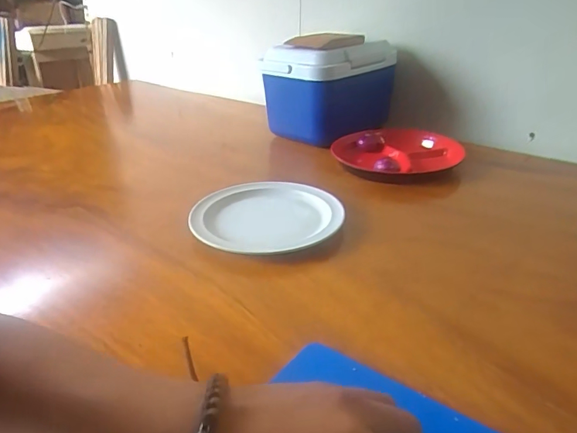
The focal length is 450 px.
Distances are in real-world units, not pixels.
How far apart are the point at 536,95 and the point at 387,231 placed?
618 millimetres

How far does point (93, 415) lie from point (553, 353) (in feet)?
1.28

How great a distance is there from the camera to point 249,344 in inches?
16.94

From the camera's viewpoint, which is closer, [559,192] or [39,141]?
[559,192]

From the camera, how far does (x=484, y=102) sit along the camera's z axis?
0.92 metres

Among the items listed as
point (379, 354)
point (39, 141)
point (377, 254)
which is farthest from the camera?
point (39, 141)

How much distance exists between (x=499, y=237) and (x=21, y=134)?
1.06 metres

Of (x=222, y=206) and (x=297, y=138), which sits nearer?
(x=222, y=206)

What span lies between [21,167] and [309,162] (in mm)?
570

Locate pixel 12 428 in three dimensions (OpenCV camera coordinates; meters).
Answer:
(-0.181, 0.139, 0.289)

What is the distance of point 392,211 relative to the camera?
0.69 metres

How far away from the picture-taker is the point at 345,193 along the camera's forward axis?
0.77 metres

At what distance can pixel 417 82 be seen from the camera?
3.177 ft

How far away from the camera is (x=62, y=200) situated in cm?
72.6

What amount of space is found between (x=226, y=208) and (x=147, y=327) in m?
0.27

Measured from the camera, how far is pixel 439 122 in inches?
38.08

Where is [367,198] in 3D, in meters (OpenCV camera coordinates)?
(0.132, -0.030, 0.744)

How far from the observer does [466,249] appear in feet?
1.89

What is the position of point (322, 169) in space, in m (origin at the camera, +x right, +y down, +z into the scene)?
(0.062, -0.087, 0.818)

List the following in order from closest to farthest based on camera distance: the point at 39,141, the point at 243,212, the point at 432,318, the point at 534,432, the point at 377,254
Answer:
the point at 534,432, the point at 432,318, the point at 377,254, the point at 243,212, the point at 39,141

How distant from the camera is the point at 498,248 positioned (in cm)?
57.2

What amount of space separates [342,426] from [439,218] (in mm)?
470

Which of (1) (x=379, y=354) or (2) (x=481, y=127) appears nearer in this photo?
(1) (x=379, y=354)
